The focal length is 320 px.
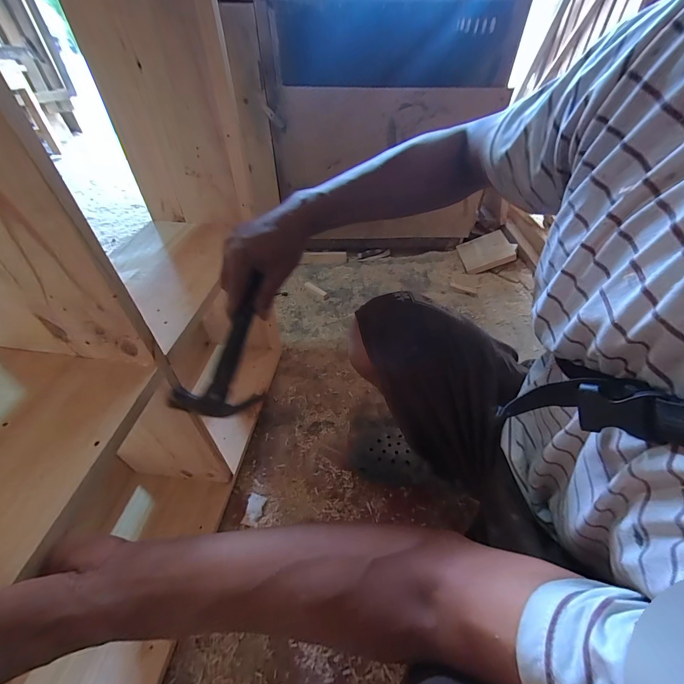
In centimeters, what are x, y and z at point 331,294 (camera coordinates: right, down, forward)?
(-3.6, -16.2, 107.7)

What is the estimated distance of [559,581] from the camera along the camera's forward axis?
0.202 meters

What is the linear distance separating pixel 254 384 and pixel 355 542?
22.91 inches

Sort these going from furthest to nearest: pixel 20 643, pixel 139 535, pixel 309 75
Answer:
pixel 309 75, pixel 139 535, pixel 20 643

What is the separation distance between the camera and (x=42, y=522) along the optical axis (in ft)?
0.849

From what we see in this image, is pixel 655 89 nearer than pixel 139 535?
Yes

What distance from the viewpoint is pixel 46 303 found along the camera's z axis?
0.322 metres

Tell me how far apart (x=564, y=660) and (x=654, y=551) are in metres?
0.076

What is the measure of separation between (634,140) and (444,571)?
0.321 m

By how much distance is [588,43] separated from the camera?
167.8 cm

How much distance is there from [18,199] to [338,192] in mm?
289

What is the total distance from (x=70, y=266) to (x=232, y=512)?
524 mm

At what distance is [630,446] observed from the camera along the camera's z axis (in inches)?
7.66

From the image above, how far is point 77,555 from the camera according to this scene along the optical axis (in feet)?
0.781

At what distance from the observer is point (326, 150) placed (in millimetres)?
1009

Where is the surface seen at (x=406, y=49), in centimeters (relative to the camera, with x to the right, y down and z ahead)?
(21.2, -95.9, 103.7)

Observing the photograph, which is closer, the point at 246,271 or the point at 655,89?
the point at 655,89

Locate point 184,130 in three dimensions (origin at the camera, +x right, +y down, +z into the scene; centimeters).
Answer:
(-25.9, -34.9, 52.6)

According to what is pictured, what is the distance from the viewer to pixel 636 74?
0.184 m

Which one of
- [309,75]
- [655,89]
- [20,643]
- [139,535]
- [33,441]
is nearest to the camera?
[655,89]

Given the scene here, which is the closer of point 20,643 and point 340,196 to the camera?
point 20,643

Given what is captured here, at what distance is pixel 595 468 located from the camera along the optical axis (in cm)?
23.0

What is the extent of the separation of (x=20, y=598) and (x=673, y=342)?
43.0 cm
